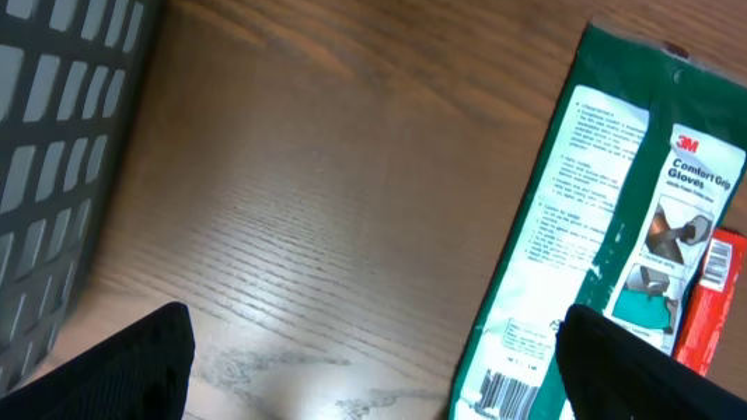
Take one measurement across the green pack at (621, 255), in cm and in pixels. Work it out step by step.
True size: about 12.1 cm
Edge pixels: (516, 216), (689, 281)
Size in pixels = sqrt((689 - 516)^2 + (281 - 216)^2) = 185 px
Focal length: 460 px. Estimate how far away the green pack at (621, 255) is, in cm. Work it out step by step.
Depth = focal length * true size / size in pixels = 460 * 12.1 / 185 = 30.1 cm
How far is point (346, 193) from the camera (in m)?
0.299
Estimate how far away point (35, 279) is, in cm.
21.4
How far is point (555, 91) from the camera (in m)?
0.298
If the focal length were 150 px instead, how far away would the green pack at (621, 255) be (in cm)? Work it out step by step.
Depth = focal length * true size / size in pixels = 150 * 12.1 / 185 = 9.8 cm
